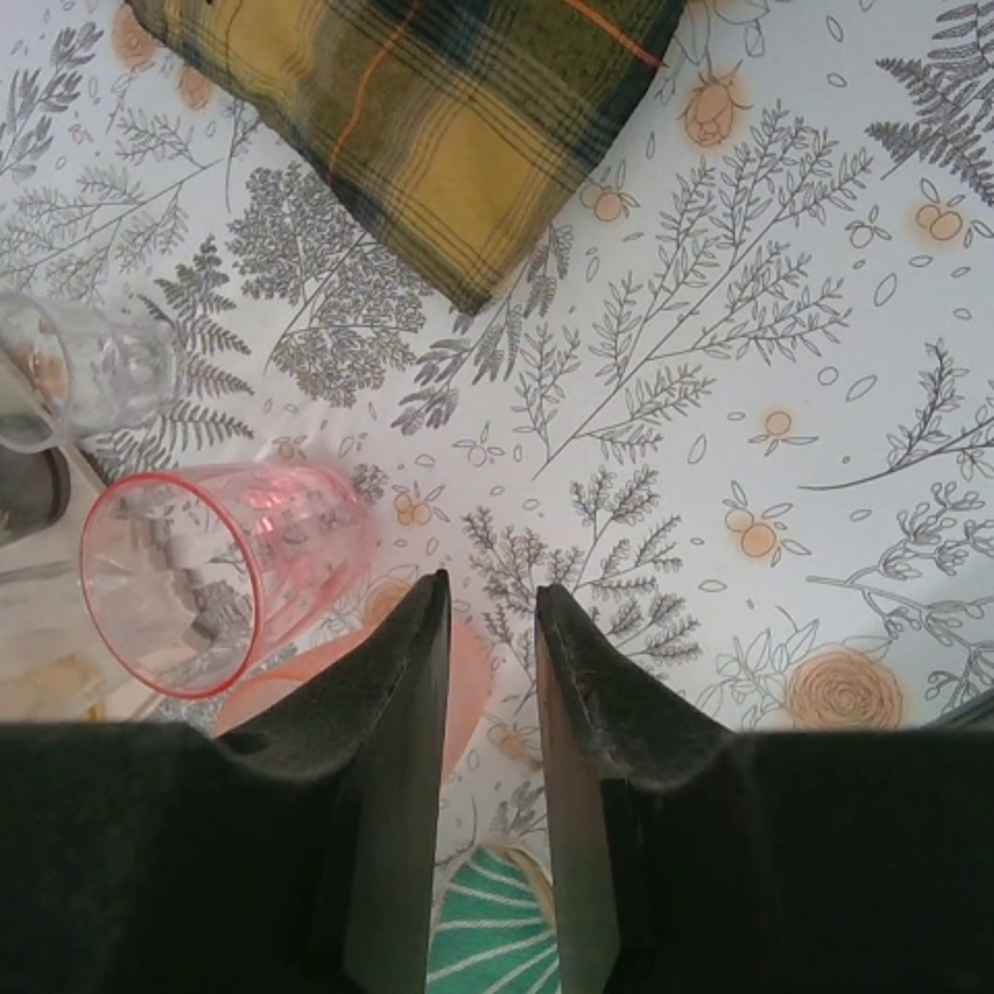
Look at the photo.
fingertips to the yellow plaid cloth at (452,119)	19.9 cm
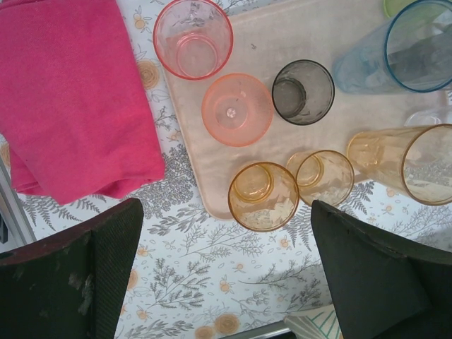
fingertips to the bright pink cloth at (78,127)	26.5 cm
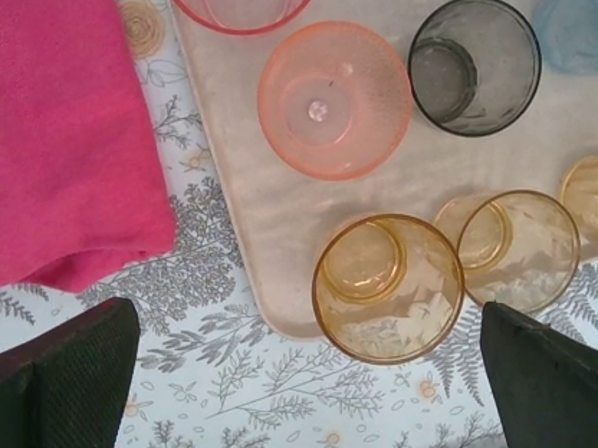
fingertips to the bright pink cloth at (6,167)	24.5 cm
